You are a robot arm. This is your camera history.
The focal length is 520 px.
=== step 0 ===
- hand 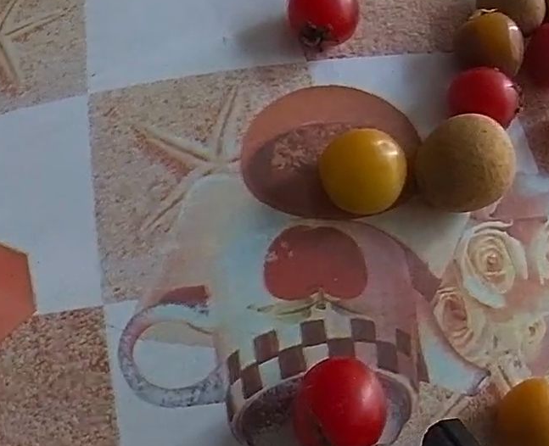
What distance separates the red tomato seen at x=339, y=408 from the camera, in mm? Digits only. 105
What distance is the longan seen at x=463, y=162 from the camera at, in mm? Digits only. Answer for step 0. 125
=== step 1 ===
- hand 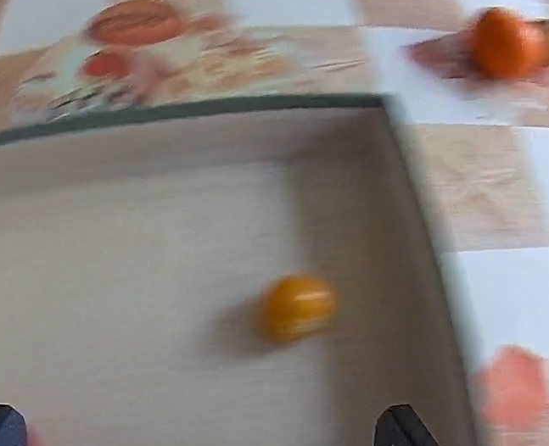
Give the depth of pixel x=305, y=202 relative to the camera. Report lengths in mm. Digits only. 204
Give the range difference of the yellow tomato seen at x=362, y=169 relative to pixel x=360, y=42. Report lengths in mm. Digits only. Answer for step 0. -33
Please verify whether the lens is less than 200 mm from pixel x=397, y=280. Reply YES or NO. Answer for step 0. YES
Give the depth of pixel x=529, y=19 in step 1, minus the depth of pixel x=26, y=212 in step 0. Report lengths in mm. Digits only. 142
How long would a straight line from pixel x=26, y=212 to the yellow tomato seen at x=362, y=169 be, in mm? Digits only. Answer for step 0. 90
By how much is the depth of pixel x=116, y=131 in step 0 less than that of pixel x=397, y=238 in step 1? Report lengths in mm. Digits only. 50
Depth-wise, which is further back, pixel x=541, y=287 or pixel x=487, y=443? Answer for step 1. pixel x=541, y=287
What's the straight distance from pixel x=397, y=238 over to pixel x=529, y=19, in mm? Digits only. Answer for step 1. 190
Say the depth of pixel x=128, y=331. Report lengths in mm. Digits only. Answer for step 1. 175
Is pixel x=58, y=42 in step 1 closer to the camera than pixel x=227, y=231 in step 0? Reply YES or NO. NO
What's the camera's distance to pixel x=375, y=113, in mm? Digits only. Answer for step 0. 150
